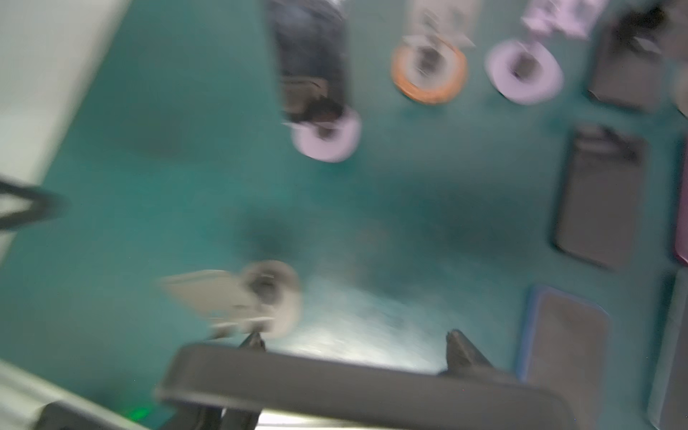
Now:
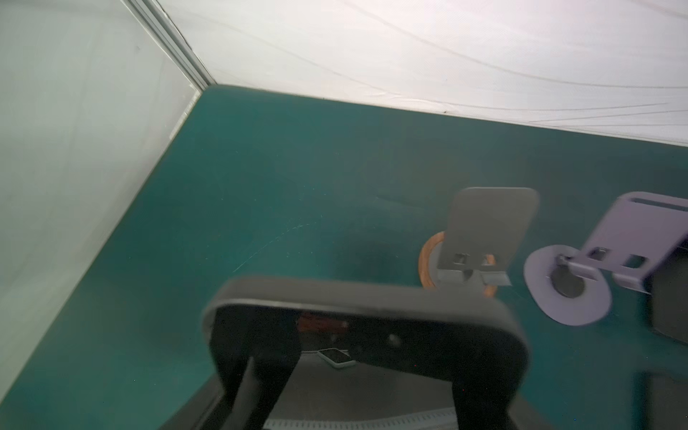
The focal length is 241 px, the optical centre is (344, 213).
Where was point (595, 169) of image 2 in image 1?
out of view
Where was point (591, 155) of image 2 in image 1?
out of view
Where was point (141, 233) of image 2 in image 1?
[116, 76]
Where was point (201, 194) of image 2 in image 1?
[172, 33]
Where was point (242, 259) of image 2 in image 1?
[224, 85]
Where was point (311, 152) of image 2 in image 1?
out of view
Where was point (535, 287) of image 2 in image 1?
[493, 75]
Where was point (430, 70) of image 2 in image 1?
out of view
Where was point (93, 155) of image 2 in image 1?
out of view
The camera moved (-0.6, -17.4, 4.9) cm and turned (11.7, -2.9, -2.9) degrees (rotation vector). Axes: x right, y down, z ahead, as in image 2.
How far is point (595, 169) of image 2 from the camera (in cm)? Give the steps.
Same point in image 1: out of view, so can't triangulate
Estimated depth ≈ 32.9 cm
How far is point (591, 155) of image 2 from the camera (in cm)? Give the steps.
Same point in image 1: out of view, so can't triangulate
Estimated depth ≈ 33.7 cm
